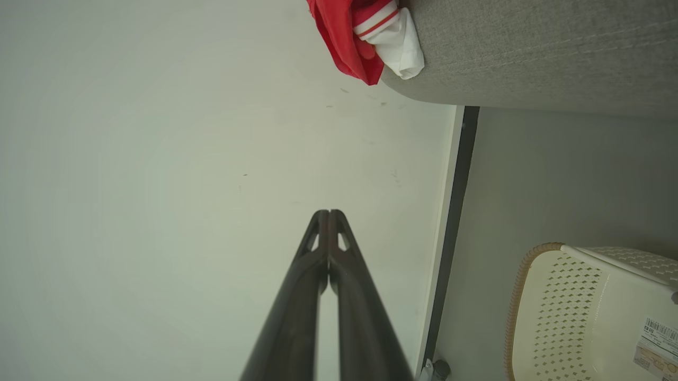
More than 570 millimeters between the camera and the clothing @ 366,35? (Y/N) N
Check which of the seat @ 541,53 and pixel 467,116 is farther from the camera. Pixel 467,116 is the farther one.
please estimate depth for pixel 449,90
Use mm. It's roughly 281 millimeters from the lens.
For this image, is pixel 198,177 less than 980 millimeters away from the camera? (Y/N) Y
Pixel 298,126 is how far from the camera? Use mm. Depth: 587 millimeters.
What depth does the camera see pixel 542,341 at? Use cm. The depth is 42.5 centimeters.
